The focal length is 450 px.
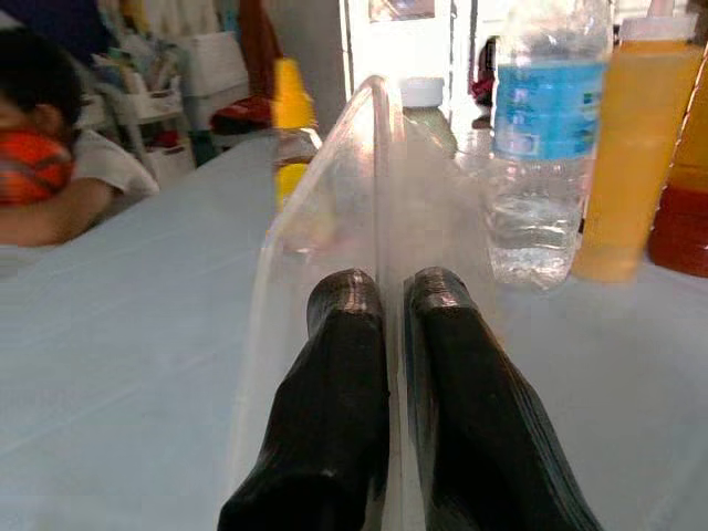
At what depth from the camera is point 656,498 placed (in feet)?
0.567

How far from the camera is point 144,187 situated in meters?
0.962

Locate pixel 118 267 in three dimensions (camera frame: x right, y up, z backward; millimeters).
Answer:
(-208, -4, -390)

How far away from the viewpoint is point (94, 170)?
0.851m

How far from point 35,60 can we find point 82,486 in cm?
93.2

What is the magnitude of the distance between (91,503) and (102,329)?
0.145 m

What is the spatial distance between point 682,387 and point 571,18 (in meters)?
0.201

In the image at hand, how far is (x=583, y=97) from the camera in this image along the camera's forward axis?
0.806 ft

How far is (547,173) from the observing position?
0.271 metres

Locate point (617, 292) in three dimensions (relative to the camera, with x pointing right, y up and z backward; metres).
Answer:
(0.176, -0.020, -0.300)

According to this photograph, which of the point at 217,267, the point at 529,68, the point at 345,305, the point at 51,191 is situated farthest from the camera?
the point at 51,191

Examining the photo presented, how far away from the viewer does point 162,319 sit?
0.307 m

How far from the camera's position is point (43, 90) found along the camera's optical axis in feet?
2.776

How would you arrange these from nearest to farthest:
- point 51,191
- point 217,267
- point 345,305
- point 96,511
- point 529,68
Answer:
point 345,305 < point 96,511 < point 529,68 < point 217,267 < point 51,191

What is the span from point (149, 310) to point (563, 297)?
0.941 feet

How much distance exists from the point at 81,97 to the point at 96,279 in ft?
2.406

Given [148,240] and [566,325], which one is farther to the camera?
[148,240]

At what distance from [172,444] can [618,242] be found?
293mm

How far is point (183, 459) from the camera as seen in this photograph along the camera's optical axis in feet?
0.653

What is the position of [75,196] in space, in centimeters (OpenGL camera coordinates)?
(-50.1, 11.9, -79.5)

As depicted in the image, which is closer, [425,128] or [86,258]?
[425,128]

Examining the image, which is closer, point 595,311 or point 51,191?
point 595,311

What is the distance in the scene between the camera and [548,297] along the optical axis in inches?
11.80
